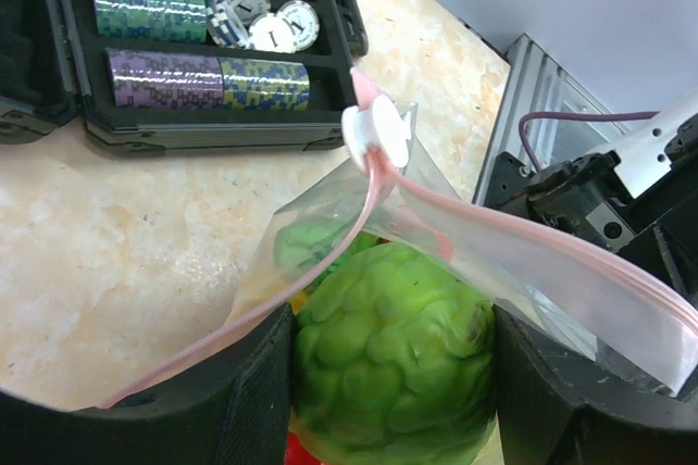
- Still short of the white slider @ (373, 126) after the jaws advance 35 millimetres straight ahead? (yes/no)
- No
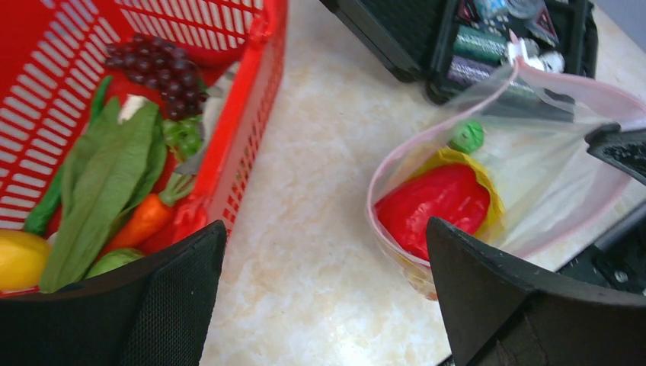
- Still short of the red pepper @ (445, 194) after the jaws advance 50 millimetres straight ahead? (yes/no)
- Yes
